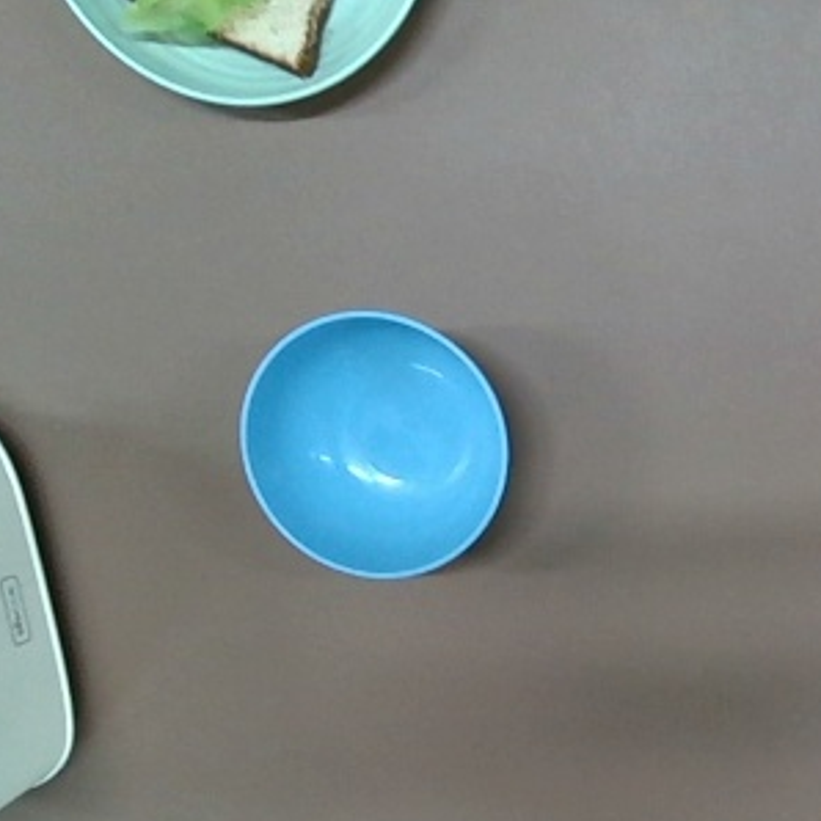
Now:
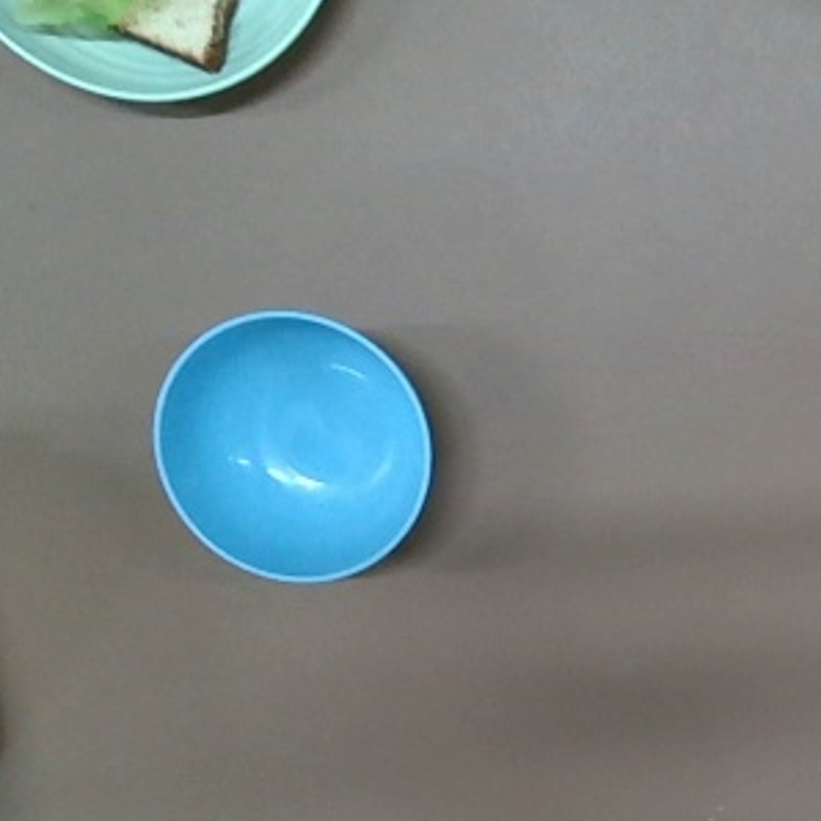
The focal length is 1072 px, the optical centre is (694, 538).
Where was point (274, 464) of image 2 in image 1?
[354, 461]
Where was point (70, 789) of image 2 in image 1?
[152, 773]
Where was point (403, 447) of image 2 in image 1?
[480, 447]
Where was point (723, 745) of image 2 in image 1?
[790, 751]
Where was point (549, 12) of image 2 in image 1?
[633, 16]
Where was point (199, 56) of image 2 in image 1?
[293, 62]
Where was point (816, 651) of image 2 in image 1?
out of view
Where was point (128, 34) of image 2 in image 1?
[225, 41]
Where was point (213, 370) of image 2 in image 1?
[299, 368]
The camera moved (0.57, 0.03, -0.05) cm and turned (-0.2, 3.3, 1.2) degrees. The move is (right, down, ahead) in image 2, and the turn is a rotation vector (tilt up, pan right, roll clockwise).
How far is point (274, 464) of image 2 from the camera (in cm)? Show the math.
Match in image 1: (354, 461)
Lens distortion: small
Corrected for the turn = (354, 461) rotated by (0.2, -3.3, -1.2) degrees = (283, 464)
Shift in x = 283 - 274 = 9 px, too small to triangulate
Depth by eye ~ 55.9 cm
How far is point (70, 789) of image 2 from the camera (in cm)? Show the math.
Match in image 1: (152, 773)
Lens distortion: small
Corrected for the turn = (152, 773) rotated by (0.2, -3.3, -1.2) degrees = (78, 789)
Shift in x = 78 - 70 = 8 px, too small to triangulate
Depth by eye ~ 62.4 cm
